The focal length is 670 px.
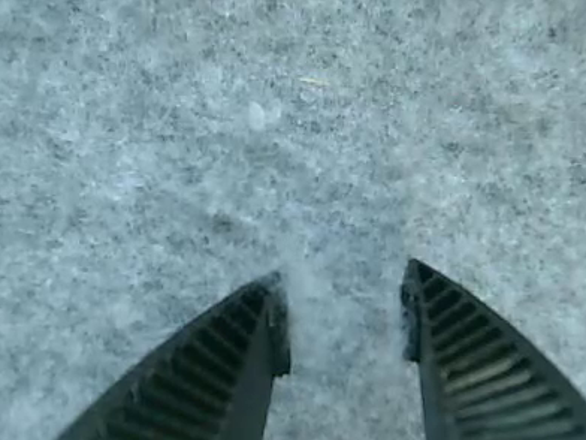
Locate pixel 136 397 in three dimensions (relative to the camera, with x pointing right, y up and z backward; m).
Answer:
(-0.021, -0.024, -0.096)

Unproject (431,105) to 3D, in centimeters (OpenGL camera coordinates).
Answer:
(2.7, 2.2, -12.9)

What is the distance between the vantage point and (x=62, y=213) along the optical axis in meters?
0.136

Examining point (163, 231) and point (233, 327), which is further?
point (163, 231)

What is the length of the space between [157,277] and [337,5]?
6.4 cm

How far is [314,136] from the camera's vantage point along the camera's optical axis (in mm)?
131

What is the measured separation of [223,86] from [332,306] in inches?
1.89

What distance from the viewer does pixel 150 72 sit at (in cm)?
13.5

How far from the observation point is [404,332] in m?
0.129

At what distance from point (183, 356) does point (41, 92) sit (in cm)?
6.6

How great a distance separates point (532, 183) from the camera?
0.418ft

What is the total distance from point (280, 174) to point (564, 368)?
0.214 feet

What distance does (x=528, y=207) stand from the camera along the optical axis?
0.128m

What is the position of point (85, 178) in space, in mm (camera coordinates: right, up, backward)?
(-41, 8, -136)

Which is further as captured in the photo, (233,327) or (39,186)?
(39,186)

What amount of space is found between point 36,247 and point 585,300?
10.7cm

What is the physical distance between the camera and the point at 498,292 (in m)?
0.128

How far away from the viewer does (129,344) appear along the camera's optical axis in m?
0.135

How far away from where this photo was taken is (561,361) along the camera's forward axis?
0.127 meters

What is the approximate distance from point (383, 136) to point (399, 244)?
21 mm
